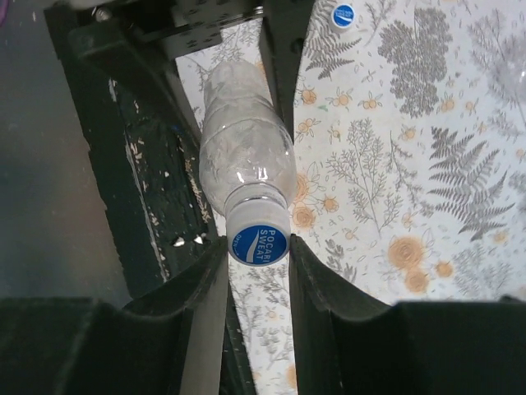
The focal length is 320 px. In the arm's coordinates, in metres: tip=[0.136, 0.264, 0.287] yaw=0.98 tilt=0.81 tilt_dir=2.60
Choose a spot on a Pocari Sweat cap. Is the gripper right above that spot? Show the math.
Pocari Sweat cap: at (259, 243)
Going straight down, the gripper lands at: (260, 242)
Offset right in the picture ≈ 0.000 m
Offset up in the picture ≈ 0.000 m
Picture right, in the arm's axes = (cos(yaw), sin(yaw)) = (cos(0.98), sin(0.98)) = (0.557, 0.830)
Picture up, in the arm's axes = (-sin(yaw), cos(yaw)) = (-0.830, 0.557)
Move = offset right × picture right + offset up × picture up = 0.000 × (0.557, 0.830) + 0.000 × (-0.830, 0.557) = (0.000, 0.000) m
Target = tip + move = (0.136, 0.264) + (0.000, 0.000) = (0.136, 0.264) m
Length of the move = √(0.000² + 0.000²) = 0.000 m
Lined up (within 0.02 m)? 0.000 < 0.02, so yes
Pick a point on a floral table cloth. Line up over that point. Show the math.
Floral table cloth: at (427, 164)
Going straight down, the gripper lands at: (260, 242)
Offset right in the picture ≈ 0.195 m
Offset up in the picture ≈ 0.050 m
Picture right, in the arm's axes = (cos(yaw), sin(yaw)) = (cos(0.98), sin(0.98)) = (0.557, 0.830)
Picture up, in the arm's axes = (-sin(yaw), cos(yaw)) = (-0.830, 0.557)
Move = offset right × picture right + offset up × picture up = 0.195 × (0.557, 0.830) + 0.050 × (-0.830, 0.557) = (0.067, 0.190) m
Target = tip + move = (0.136, 0.264) + (0.067, 0.190) = (0.203, 0.454) m
Length of the move = √(0.067² + 0.190²) = 0.201 m
Already lined up (within 0.02 m)? 0.201 ≥ 0.02, so no
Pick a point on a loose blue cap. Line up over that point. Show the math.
Loose blue cap: at (344, 15)
Going straight down, the gripper lands at: (260, 242)
Offset right in the picture ≈ 0.084 m
Offset up in the picture ≈ 0.226 m
Picture right, in the arm's axes = (cos(yaw), sin(yaw)) = (cos(0.98), sin(0.98)) = (0.557, 0.830)
Picture up, in the arm's axes = (-sin(yaw), cos(yaw)) = (-0.830, 0.557)
Move = offset right × picture right + offset up × picture up = 0.084 × (0.557, 0.830) + 0.226 × (-0.830, 0.557) = (-0.141, 0.196) m
Target = tip + move = (0.136, 0.264) + (-0.141, 0.196) = (-0.005, 0.460) m
Length of the move = √((-0.141)² + 0.196²) = 0.241 m
Already lined up (within 0.02 m)? 0.241 ≥ 0.02, so no
